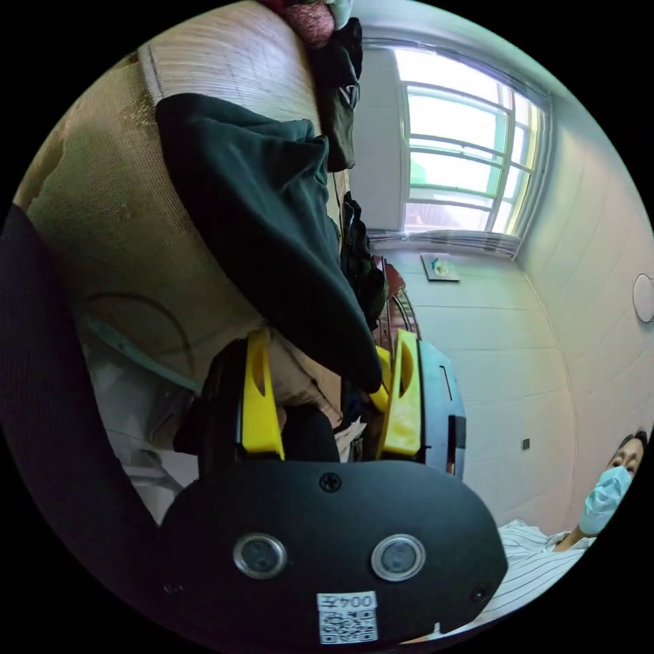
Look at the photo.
What's nearer the camera in this picture, the spot at pixel (491, 385) or the spot at pixel (382, 259)? the spot at pixel (491, 385)
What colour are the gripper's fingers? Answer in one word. Yellow
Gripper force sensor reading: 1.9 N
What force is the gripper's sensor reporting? 1.9 N
Estimate depth: the spot at pixel (494, 262). (in m) 2.1 m
Quick check: how far is the spot located at (398, 307) from the spot at pixel (403, 277)? (in m) 0.5 m
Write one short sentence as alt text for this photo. A fisheye view from a gripper shows dark fabric in a room with a bright window and a person in a face mask.
Pick the farther one: the spot located at (398, 307) or the spot at pixel (486, 425). the spot located at (398, 307)
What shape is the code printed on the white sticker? Square
